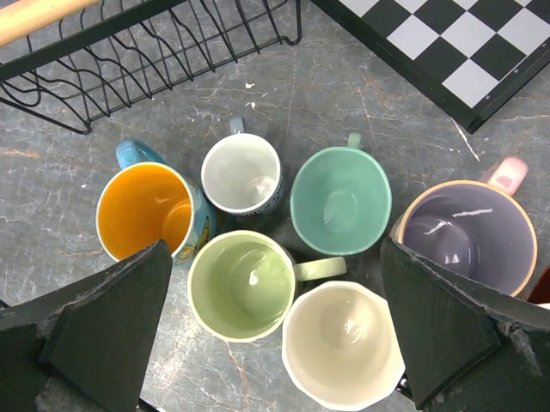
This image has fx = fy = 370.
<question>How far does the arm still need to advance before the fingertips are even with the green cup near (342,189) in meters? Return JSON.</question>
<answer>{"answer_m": 0.168}</answer>
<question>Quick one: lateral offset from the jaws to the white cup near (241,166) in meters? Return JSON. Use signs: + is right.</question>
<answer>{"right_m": -0.032}</answer>
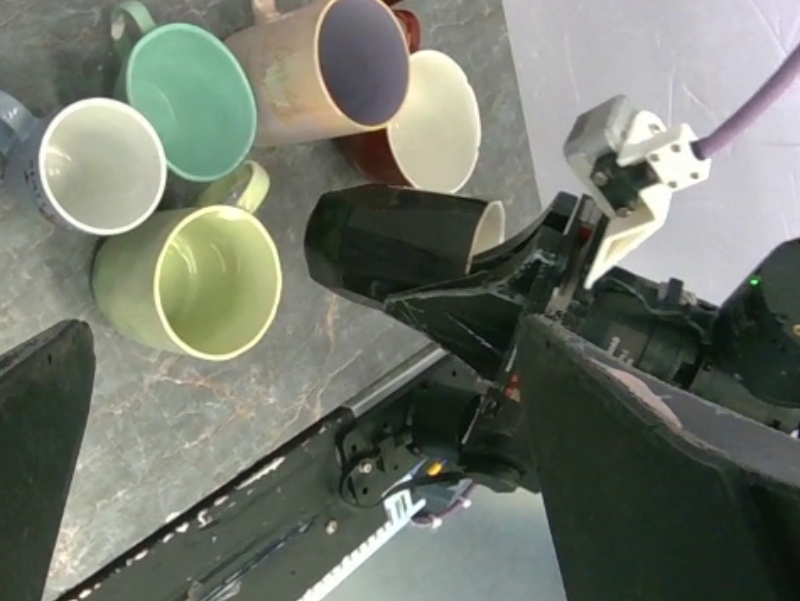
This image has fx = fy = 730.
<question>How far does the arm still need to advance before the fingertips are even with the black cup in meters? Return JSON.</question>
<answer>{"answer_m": 0.193}</answer>
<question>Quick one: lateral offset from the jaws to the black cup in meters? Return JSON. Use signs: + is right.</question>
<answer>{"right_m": 0.053}</answer>
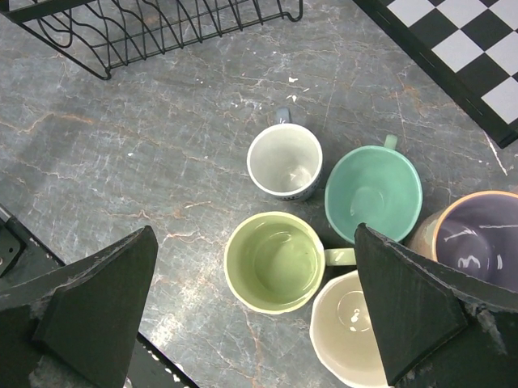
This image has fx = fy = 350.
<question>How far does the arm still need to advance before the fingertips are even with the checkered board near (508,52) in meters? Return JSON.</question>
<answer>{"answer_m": 0.246}</answer>
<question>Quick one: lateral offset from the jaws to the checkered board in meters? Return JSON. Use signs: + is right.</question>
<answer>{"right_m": 0.251}</answer>
